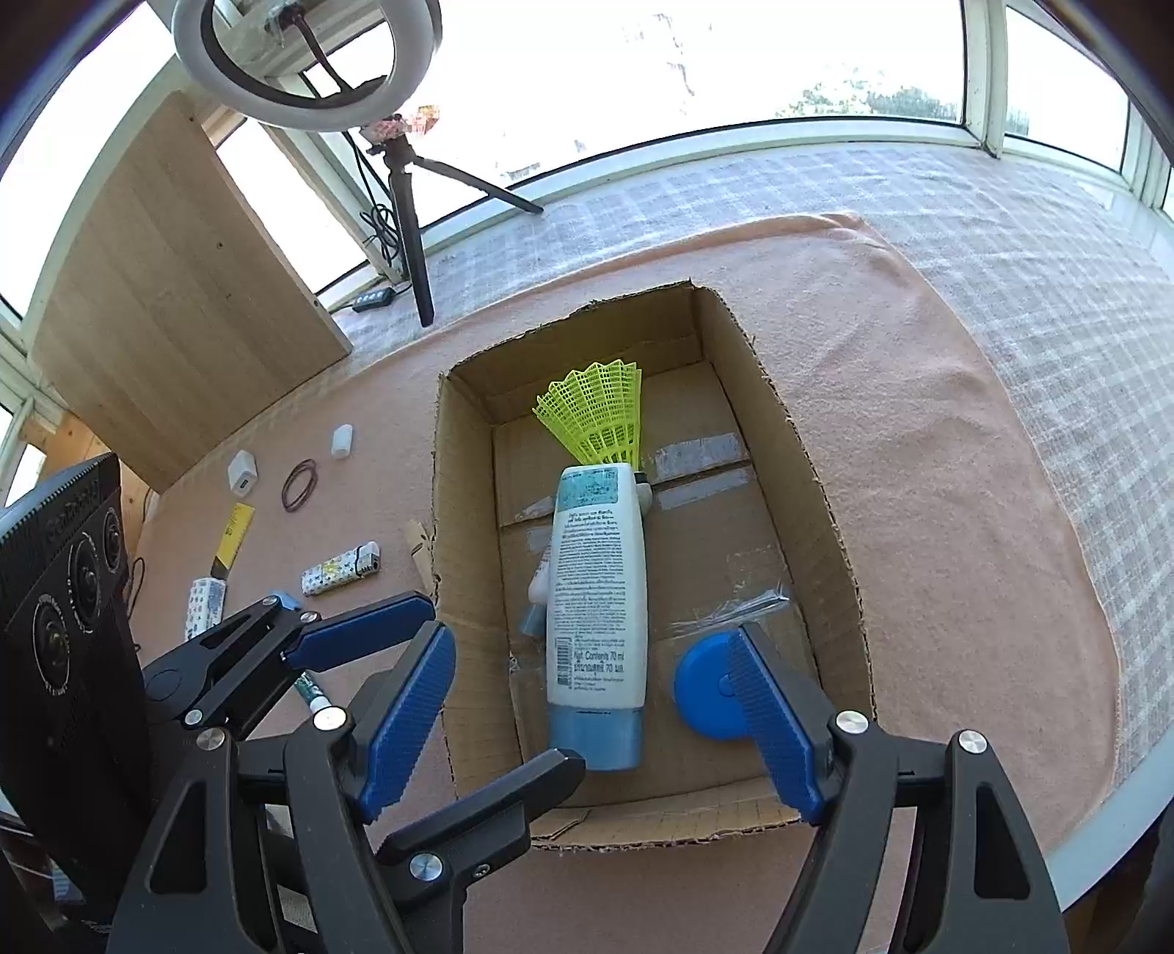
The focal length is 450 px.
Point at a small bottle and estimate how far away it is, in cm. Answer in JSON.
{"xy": [596, 614], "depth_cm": 19.8}
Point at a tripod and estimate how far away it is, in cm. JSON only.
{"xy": [397, 150], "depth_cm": 29.3}
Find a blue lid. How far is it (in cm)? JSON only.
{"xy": [706, 704], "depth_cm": 18.3}
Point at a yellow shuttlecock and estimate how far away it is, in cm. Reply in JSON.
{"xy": [588, 409], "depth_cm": 24.0}
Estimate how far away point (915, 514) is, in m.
0.20
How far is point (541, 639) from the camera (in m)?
0.24
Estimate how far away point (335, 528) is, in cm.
33.1
